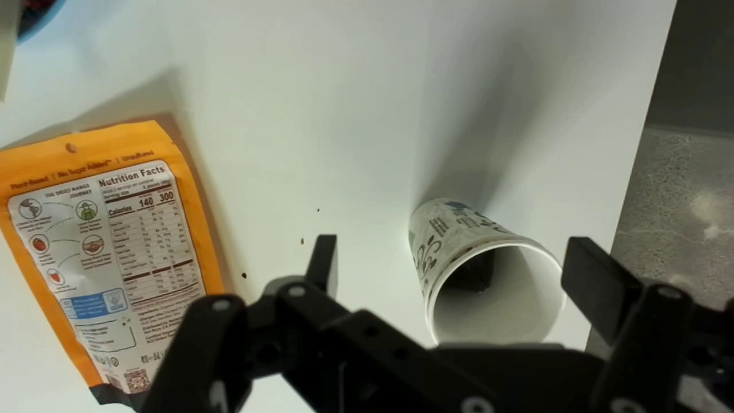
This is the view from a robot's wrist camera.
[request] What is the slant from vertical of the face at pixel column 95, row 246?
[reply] 64°
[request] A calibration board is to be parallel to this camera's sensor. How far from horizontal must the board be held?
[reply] 21°
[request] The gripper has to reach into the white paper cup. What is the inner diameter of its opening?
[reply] 7.6 cm
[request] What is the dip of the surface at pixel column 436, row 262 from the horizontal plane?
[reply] 82°
